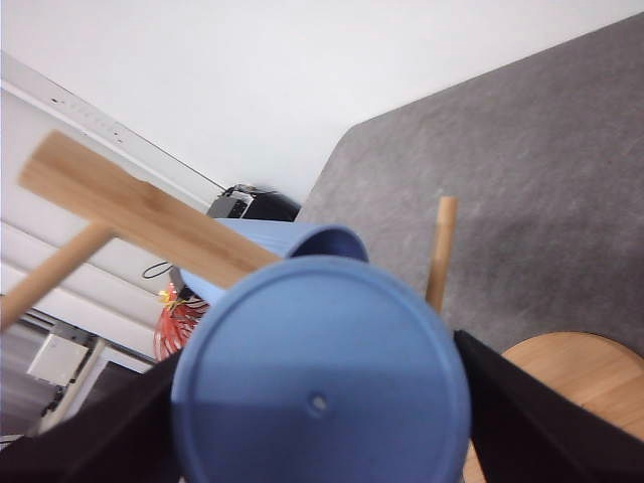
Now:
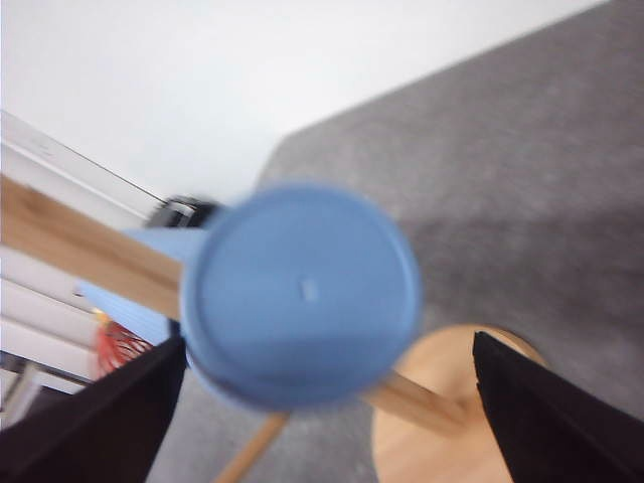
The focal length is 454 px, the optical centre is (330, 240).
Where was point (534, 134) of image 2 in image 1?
[643, 128]
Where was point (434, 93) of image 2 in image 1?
[520, 82]
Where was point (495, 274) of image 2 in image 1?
[597, 280]
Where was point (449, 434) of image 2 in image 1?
hidden
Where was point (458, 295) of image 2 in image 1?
[552, 301]
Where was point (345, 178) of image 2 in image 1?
[418, 171]
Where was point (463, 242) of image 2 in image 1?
[557, 243]
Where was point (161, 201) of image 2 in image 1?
[225, 190]
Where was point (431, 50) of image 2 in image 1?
[518, 37]
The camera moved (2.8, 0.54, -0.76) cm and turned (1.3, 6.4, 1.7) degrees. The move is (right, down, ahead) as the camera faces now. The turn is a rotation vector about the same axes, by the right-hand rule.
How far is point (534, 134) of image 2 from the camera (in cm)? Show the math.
Same point in image 1: (643, 128)
Lens distortion: small
Corrected for the turn = (643, 128) rotated by (-1.3, -6.4, -1.7) degrees = (569, 138)
Parallax in x = 569 - 534 = 35 px
Pixels from centre = 569 - 330 = 239 px
Depth = (focal length · move right - pixels from centre · move ahead) / parallax = (454 · 2.8 - 239 · (-0.76)) / 35 = (1271.2 - (-181.64)) / 35 = 1452.84 / 35 = 41.5 cm
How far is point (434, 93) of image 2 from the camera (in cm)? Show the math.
Same point in image 1: (520, 82)
Lens distortion: small
Corrected for the turn = (520, 82) rotated by (-1.3, -6.4, -1.7) degrees = (457, 95)
Parallax in x = 457 - 434 = 23 px
Pixels from centre = 457 - 330 = 127 px
Depth = (focal length · move right - pixels from centre · move ahead) / parallax = (454 · 2.8 - 127 · (-0.76)) / 23 = (1271.2 - (-96.52)) / 23 = 1367.72 / 23 = 59.5 cm
